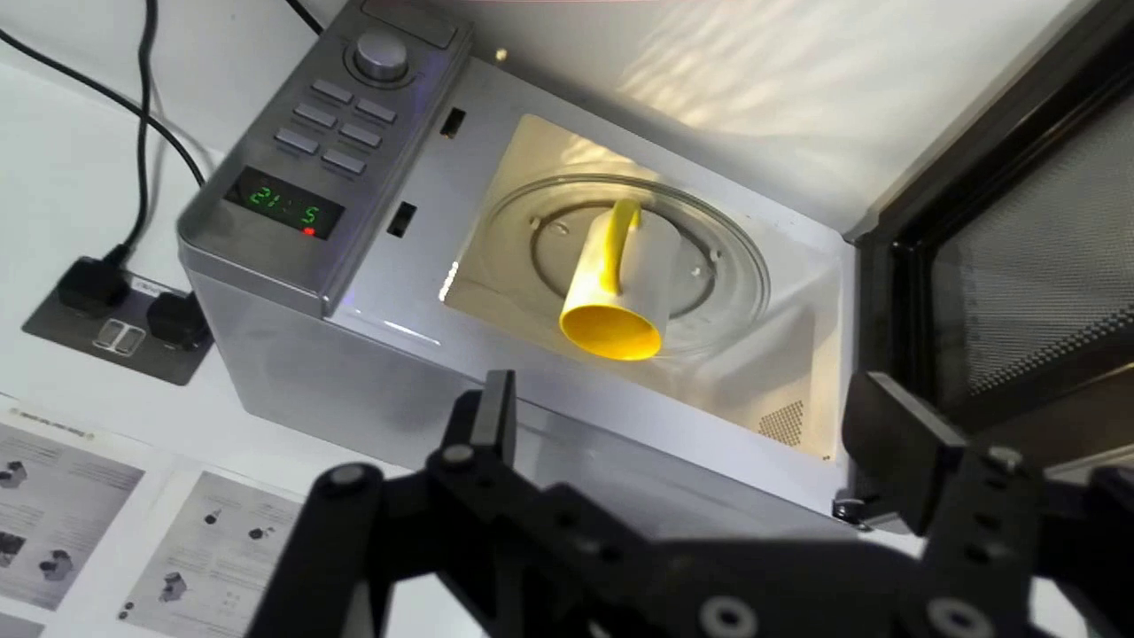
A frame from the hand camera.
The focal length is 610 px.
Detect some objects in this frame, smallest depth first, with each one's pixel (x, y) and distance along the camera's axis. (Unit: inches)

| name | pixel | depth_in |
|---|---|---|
| silver microwave oven | [404, 221] | 14.5 |
| yellow and white mug | [617, 305] | 16.9 |
| black power plug | [92, 287] | 21.4 |
| black power plug | [175, 320] | 21.5 |
| glass turntable plate | [536, 233] | 21.6 |

